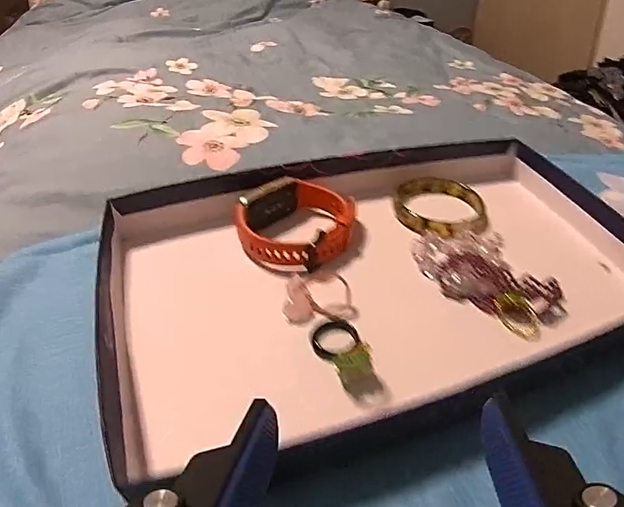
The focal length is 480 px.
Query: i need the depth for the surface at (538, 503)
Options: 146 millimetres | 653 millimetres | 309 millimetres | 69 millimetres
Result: 69 millimetres
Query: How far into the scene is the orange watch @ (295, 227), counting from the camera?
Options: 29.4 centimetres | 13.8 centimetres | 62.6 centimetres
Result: 29.4 centimetres
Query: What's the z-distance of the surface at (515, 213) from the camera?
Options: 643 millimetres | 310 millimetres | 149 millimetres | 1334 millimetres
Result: 310 millimetres
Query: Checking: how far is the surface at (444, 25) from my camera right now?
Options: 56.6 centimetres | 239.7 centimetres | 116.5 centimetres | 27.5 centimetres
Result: 239.7 centimetres
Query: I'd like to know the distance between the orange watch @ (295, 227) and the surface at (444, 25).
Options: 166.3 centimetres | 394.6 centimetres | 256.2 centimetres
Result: 256.2 centimetres
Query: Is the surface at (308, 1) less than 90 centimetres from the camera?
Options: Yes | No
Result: No
